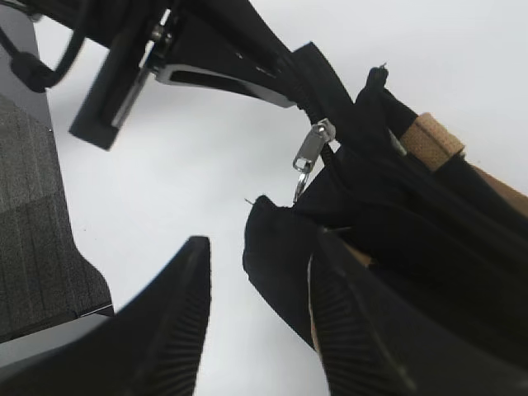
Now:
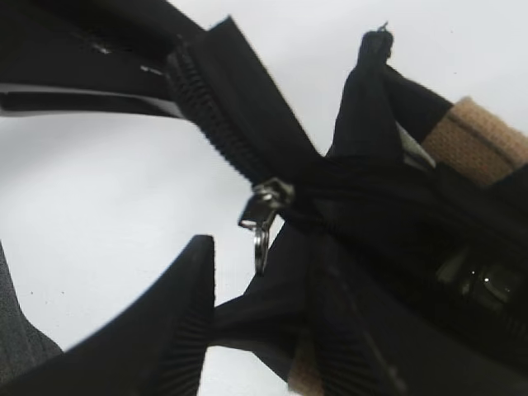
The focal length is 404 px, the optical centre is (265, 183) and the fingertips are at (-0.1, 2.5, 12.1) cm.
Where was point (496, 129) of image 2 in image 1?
[440, 132]
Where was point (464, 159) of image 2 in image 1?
[423, 151]
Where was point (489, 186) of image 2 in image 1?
[436, 169]
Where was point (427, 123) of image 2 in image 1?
[404, 127]
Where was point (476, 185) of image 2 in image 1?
[428, 168]
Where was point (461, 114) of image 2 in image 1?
[422, 121]
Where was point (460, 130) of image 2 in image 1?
[421, 132]
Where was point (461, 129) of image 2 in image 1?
[422, 131]
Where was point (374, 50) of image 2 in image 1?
[376, 79]
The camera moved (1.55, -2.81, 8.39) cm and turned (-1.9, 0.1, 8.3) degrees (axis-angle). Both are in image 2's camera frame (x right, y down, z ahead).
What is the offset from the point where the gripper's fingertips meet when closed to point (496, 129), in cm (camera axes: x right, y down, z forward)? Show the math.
In image 1: (440, 132)
Lens distortion: small
Corrected for the turn = (440, 132) rotated by (1.9, -0.1, -8.3) degrees = (430, 94)
Shift in x = 430 − 496 = -66 px
Pixels from centre = 430 − 265 = 165 px
Depth = (focal length × move right − pixels from centre × move ahead) / shift = (404 × 1.55 − 165 × 8.39) / (-66) = (626.2 − 1384.35) / (-66) = -758.15 / (-66) = 11.5 cm
Right of the camera = (x − centre x) × depth / focal length = (496 − 265) × 11.5 / 404 = 6.6 cm
Down from the camera = (y − centre y) × depth / focal length = (129 − 183) × 11.5 / 404 = -1.5 cm
Offset = (right, down, depth) − fingertips = (6.6, -1.5, 11.5) − (-0.1, 2.5, 12.1) = (6.7, -4.0, -0.6) cm
Between the fingers? no
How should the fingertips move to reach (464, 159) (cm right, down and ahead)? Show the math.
In image 1: (423, 151)
Lens distortion: small
Corrected for the turn = (423, 151) rotated by (1.9, -0.1, -8.3) degrees = (416, 115)
Shift in x = 416 − 464 = -48 px
Pixels from centre = 416 − 265 = 151 px
Depth = (focal length × move right − pixels from centre × move ahead) / shift = (404 × 1.55 − 151 × 8.39) / (-48) = (626.2 − 1266.89) / (-48) = -640.69 / (-48) = 13.3 cm
Right of the camera = (x − centre x) × depth / focal length = (464 − 265) × 13.3 / 404 = 6.6 cm
Down from the camera = (y − centre y) × depth / focal length = (159 − 183) × 13.3 / 404 = -0.8 cm
Offset = (right, down, depth) − fingertips = (6.6, -0.8, 13.3) − (-0.1, 2.5, 12.1) = (6.7, -3.3, 1.2) cm
Between the fingers? no
